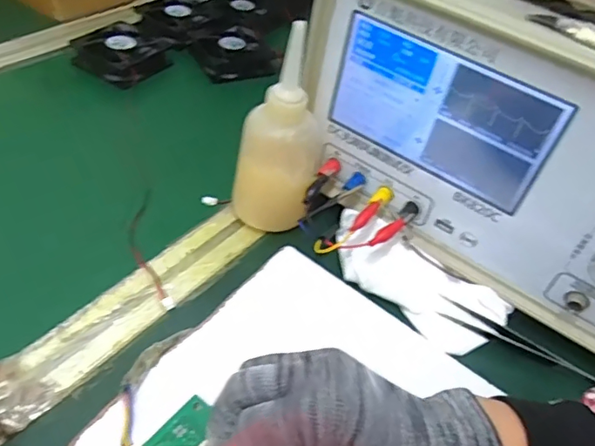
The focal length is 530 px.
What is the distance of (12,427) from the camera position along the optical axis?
0.297 m

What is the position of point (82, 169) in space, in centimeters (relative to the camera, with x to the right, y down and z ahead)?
(-22.5, -5.6, 54.9)

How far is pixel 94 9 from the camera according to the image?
0.664 meters

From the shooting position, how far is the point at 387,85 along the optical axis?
1.244 feet

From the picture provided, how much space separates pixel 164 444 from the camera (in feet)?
0.945

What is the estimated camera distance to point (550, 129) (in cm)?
32.6

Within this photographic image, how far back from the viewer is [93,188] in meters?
0.552

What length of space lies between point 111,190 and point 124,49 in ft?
0.504

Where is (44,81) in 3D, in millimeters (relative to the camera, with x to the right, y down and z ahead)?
(-263, -147, 547)

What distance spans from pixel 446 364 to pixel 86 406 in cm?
23.0

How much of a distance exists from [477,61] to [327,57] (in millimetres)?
113

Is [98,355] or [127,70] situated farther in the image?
[127,70]

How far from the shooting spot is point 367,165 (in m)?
0.422

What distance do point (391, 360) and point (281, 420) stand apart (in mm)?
134

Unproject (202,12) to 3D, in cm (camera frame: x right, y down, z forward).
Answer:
(-11.8, -26.2, 65.4)

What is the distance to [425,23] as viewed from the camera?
33.9 cm

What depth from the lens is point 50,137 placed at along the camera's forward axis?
1.772 feet

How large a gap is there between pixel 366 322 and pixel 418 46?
192 millimetres

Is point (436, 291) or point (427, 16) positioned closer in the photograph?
point (427, 16)

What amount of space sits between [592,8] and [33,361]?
408 mm

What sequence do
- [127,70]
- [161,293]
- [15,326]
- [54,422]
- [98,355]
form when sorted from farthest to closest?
[127,70]
[15,326]
[161,293]
[98,355]
[54,422]

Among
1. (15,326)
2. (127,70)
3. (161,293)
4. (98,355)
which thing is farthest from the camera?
(127,70)

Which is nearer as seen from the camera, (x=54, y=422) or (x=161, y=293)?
(x=54, y=422)
